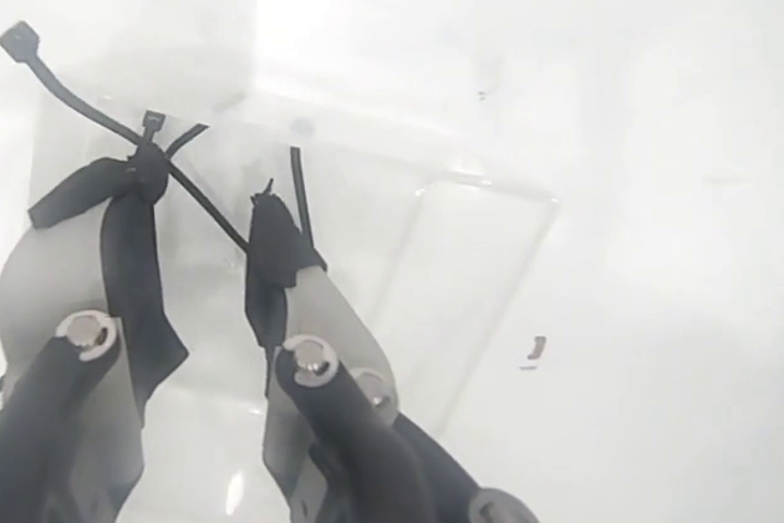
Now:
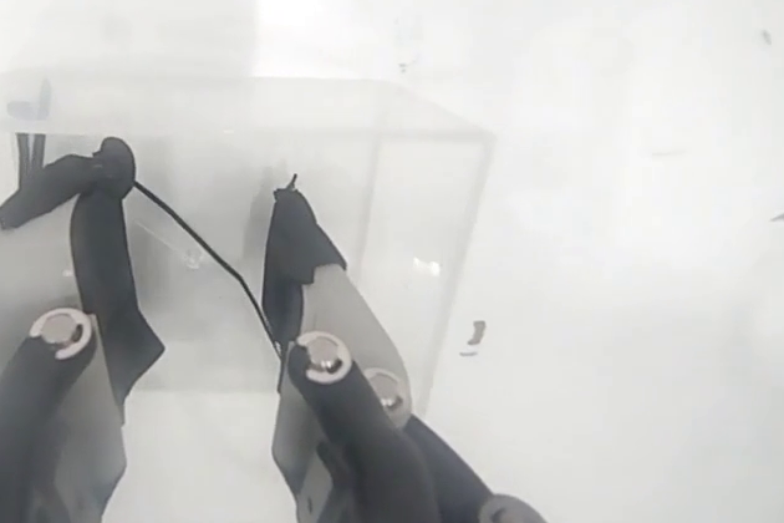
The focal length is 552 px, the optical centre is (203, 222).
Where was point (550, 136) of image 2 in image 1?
[615, 162]
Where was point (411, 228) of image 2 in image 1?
[481, 245]
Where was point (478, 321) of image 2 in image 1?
[539, 337]
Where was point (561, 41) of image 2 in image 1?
[629, 75]
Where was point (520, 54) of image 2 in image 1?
[591, 86]
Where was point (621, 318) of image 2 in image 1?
[675, 336]
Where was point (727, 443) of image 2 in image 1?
[773, 463]
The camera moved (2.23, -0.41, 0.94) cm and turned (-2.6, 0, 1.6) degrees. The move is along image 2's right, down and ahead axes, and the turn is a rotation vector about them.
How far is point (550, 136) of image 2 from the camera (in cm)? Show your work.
In image 1: (615, 162)
Lens distortion: small
Without the rotation = (615, 162) rotated by (2.6, 0, -1.6) degrees = (615, 125)
Shift in x = 615 - 550 = 65 px
Pixels from centre = 615 - 203 = 412 px
Depth = (focal length * move right - pixels from centre * move ahead) / shift = (552 * 2.23 - 412 * 0.94) / 65 = (1230.96 - 387.28) / 65 = 843.68 / 65 = 13.0 cm
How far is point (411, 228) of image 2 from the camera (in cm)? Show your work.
In image 1: (481, 245)
Lens distortion: small
Without the rotation = (481, 245) rotated by (2.6, 0, -1.6) degrees = (481, 212)
Shift in x = 481 - 411 = 70 px
Pixels from centre = 481 - 203 = 278 px
Depth = (focal length * move right - pixels from centre * move ahead) / shift = (552 * 2.23 - 278 * 0.94) / 70 = (1230.96 - 261.32) / 70 = 969.64 / 70 = 13.9 cm
